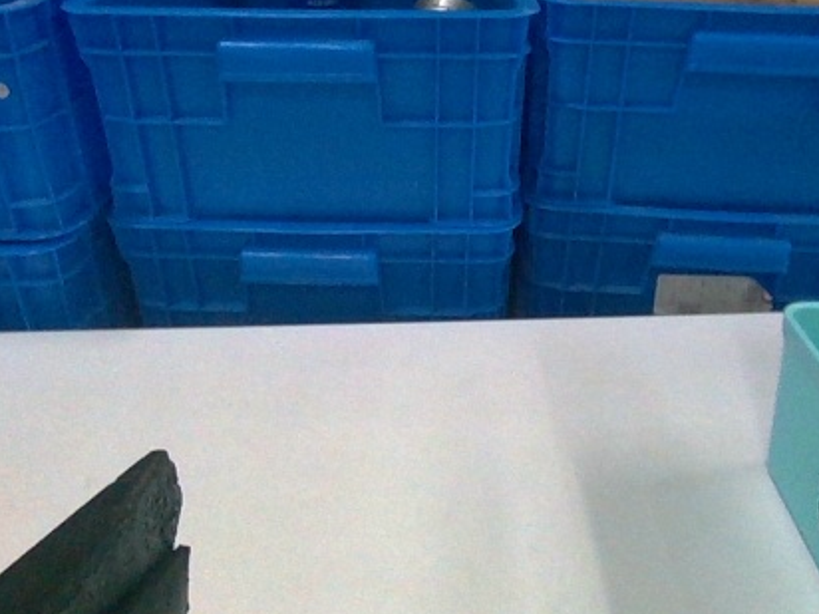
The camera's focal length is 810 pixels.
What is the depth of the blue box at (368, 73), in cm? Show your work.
Real size ~ 28.9 cm
Endpoints: (94, 73), (523, 73)
Size in the image = 523 - 94 = 429 px
Depth = focal length * real size / size in the image = 810 * 28.9 / 429 = 54.6 cm
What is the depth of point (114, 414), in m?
0.496
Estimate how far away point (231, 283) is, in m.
0.628
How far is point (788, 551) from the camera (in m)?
0.402
